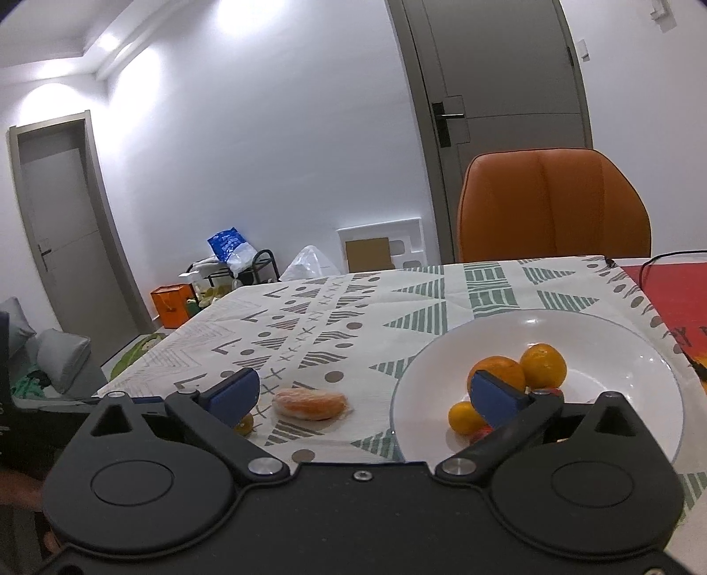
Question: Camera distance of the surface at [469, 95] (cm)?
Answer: 134.1cm

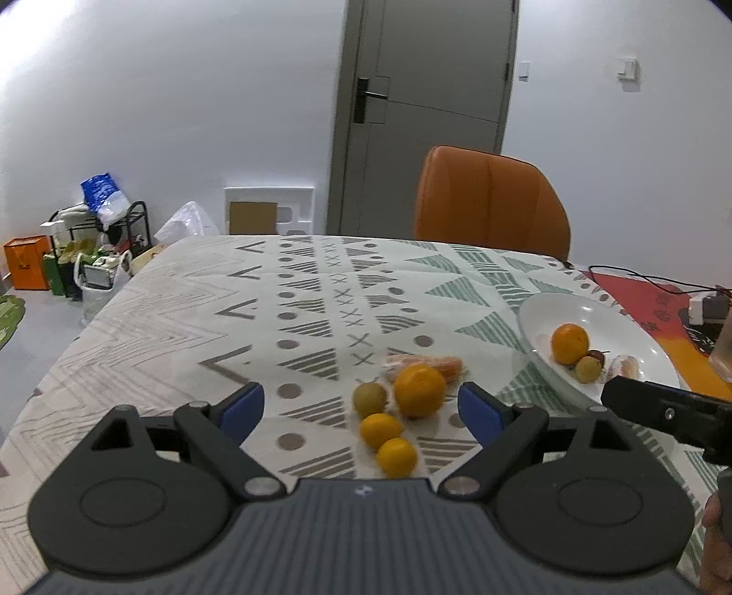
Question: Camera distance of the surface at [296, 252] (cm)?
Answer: 46.9cm

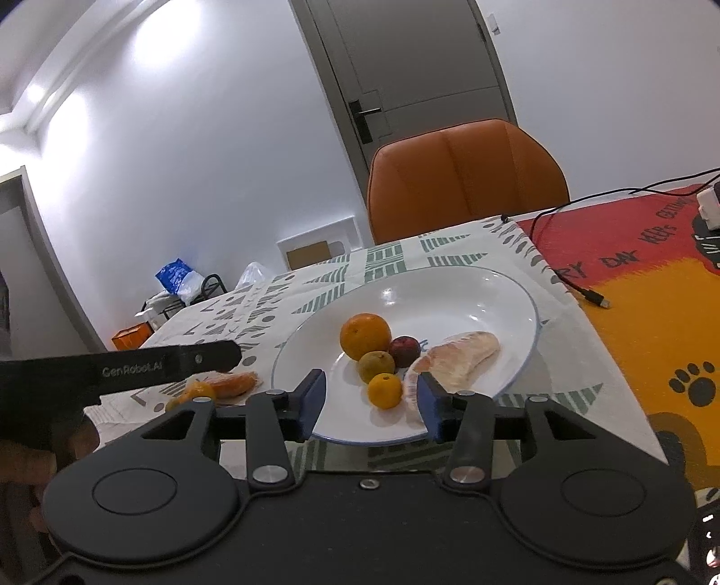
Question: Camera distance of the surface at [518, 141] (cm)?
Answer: 68.5cm

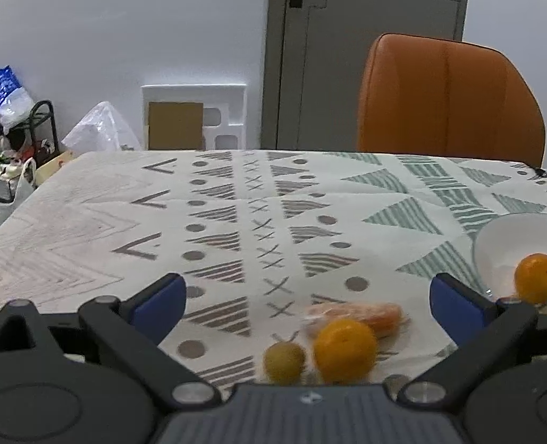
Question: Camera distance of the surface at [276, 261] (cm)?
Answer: 32.1cm

